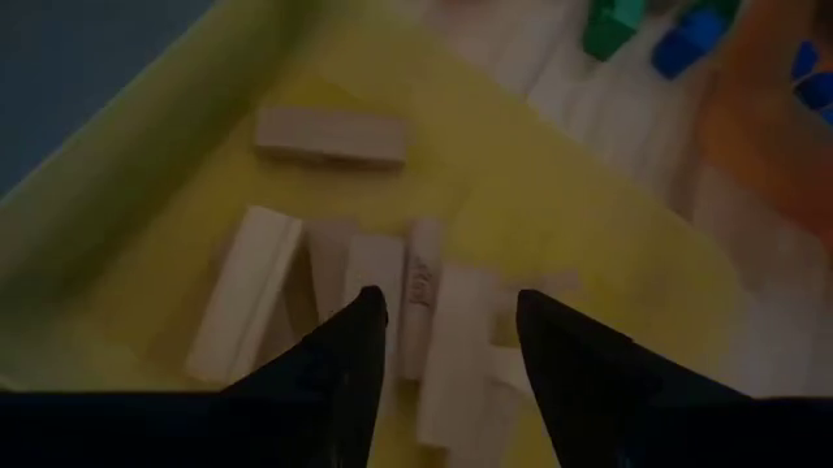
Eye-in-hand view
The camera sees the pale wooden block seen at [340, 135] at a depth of 21 cm.
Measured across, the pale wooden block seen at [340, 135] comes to 3 cm.
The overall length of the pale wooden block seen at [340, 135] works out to 7 cm.
